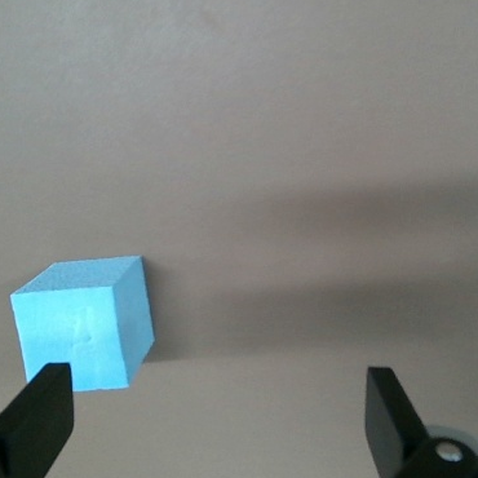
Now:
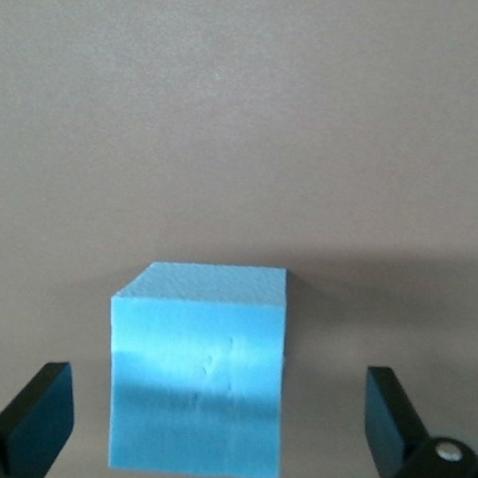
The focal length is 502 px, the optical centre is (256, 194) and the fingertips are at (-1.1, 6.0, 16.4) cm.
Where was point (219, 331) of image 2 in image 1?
[77, 312]
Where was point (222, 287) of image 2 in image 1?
[85, 277]
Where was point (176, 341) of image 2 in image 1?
[54, 323]
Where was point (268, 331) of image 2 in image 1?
[104, 308]
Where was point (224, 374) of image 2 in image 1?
[84, 345]
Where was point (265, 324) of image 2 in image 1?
[102, 303]
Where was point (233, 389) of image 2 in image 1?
[92, 356]
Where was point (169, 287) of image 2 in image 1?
[51, 282]
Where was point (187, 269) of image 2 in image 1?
[72, 265]
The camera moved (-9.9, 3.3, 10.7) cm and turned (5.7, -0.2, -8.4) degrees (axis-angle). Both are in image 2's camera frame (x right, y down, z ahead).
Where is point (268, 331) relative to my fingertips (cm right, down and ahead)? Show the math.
Same point in image 1: (104, 308)
Lens distortion: small
With the camera's turn undone = (104, 308) rotated by (-5.7, 0.2, 8.4) degrees = (83, 337)
Shift in x = 83 - 268 = -185 px
Pixels from centre = 83 - 256 = -173 px
Depth = (focal length × move right - pixels from centre × move ahead) / shift = (502 × (-9.9) - (-173) × 10.7) / (-185) = (-4969.8 - (-1851.1)) / (-185) = -3118.7 / (-185) = 16.9 cm
Right of the camera = (x - centre x) × depth / focal length = (268 - 256) × 16.9 / 502 = 0.4 cm
Down from the camera = (y - centre y) × depth / focal length = (331 - 194) × 16.9 / 502 = 4.6 cm
Offset = (right, down, depth) - fingertips = (0.4, 4.6, 16.9) - (-1.1, 6.0, 16.4) = (1.5, -1.4, 0.5) cm
Would the fingertips close on that exact spot? maybe
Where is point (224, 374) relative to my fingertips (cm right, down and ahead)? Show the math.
Same point in image 1: (84, 345)
Lens distortion: small
With the camera's turn undone = (84, 345) rotated by (-5.7, 0.2, 8.4) degrees = (56, 373)
Shift in x = 56 - 224 = -168 px
Pixels from centre = 56 - 256 = -200 px
Depth = (focal length × move right - pixels from centre × move ahead) / shift = (502 × (-9.9) - (-200) × 10.7) / (-168) = (-4969.8 - (-2140)) / (-168) = -2829.8 / (-168) = 16.8 cm
Right of the camera = (x - centre x) × depth / focal length = (224 - 256) × 16.8 / 502 = -1.1 cm
Down from the camera = (y - centre y) × depth / focal length = (374 - 194) × 16.8 / 502 = 6.0 cm
Offset = (right, down, depth) - fingertips = (-1.1, 6.0, 16.8) - (-1.1, 6.0, 16.4) = (0.0, 0.0, 0.4) cm
Would the fingertips close on that exact spot? yes
